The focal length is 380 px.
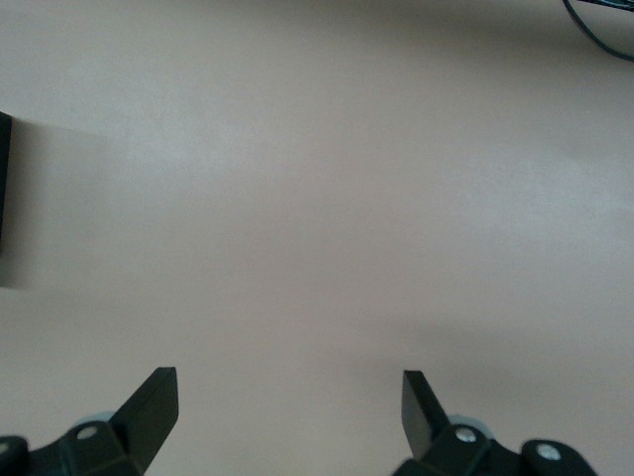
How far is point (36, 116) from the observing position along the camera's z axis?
1.869 ft

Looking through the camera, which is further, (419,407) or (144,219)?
(144,219)

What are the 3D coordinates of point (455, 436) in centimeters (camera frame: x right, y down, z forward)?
(3.7, 5.4, 10.4)

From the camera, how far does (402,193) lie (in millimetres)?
584

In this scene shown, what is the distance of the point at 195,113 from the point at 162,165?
9.2cm

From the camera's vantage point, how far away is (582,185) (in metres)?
0.58

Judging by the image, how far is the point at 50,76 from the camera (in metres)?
0.57

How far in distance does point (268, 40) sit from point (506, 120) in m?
0.38

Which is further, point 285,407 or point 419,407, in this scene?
point 285,407

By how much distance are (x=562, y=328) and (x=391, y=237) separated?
1.015 feet

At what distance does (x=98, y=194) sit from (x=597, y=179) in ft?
2.51

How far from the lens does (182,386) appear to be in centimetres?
60.4

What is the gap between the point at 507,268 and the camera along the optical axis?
0.59m

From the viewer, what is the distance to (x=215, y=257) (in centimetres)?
58.8

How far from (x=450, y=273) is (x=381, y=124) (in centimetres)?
25.1

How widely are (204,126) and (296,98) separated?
144 millimetres

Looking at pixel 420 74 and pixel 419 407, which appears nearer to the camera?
pixel 419 407

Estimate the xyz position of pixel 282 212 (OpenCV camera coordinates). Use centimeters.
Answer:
(-5.6, -4.1, 58.4)

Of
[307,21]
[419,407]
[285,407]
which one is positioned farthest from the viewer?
[285,407]

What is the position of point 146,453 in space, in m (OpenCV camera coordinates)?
(-0.057, 0.070, 0.125)

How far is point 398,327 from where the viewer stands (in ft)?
1.97

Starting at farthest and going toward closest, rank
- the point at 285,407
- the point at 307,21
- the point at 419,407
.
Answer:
the point at 285,407
the point at 307,21
the point at 419,407

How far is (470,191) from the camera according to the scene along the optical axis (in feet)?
1.92
